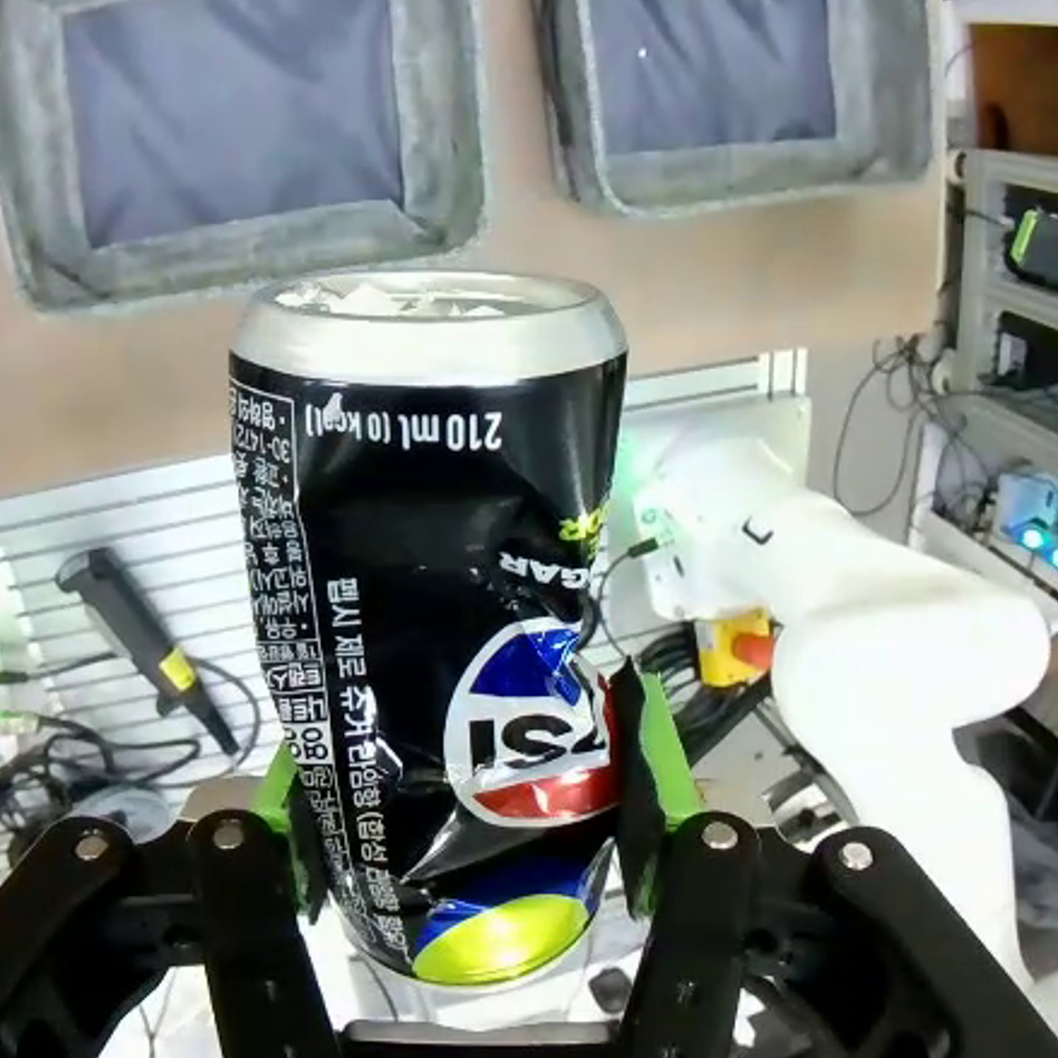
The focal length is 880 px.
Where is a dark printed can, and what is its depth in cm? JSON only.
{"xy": [430, 415], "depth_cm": 9.7}
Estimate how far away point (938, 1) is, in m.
0.507
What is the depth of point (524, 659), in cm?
10.9
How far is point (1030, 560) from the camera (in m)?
2.020
